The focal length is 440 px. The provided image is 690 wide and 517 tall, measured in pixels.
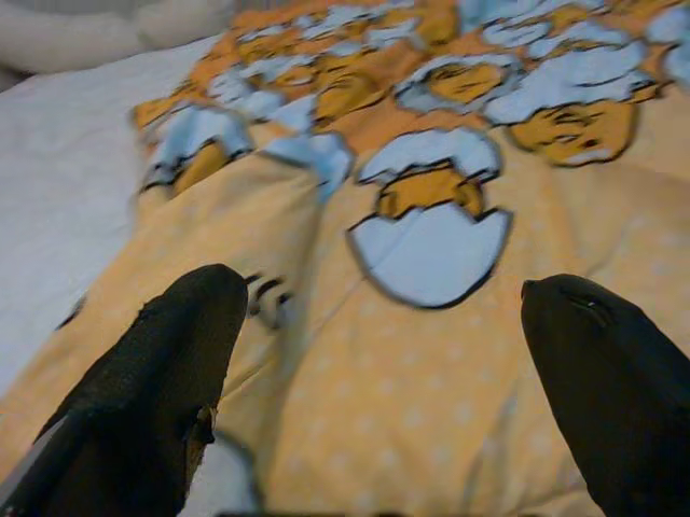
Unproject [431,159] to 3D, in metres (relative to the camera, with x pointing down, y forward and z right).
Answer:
(-0.100, 0.445, 0.084)

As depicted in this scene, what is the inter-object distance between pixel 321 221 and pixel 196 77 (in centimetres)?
62.9

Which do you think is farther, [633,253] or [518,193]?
[518,193]

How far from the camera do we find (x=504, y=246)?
1.119 ft

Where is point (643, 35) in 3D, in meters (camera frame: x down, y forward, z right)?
(-0.288, 0.565, 0.379)

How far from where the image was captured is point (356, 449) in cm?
26.6

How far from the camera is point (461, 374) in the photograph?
27.8 cm

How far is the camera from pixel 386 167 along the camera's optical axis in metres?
0.454

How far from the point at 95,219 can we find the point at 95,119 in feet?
1.382

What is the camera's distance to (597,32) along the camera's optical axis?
60.9 cm

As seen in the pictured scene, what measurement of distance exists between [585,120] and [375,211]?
242 mm

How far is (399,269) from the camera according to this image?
348mm

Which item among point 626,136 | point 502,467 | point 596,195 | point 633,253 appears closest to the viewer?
point 502,467

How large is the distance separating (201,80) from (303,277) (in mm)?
667

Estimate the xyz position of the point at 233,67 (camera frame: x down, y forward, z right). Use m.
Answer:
(-0.377, 0.864, -0.229)

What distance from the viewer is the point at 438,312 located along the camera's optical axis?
312 mm

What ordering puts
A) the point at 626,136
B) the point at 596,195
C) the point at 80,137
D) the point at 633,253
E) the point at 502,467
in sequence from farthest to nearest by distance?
the point at 80,137
the point at 626,136
the point at 596,195
the point at 633,253
the point at 502,467

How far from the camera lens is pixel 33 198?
0.636m

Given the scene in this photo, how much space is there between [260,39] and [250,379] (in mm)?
932

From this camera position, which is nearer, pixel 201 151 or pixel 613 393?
pixel 613 393

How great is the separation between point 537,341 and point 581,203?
306mm

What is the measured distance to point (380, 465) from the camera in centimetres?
25.9

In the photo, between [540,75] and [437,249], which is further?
[540,75]
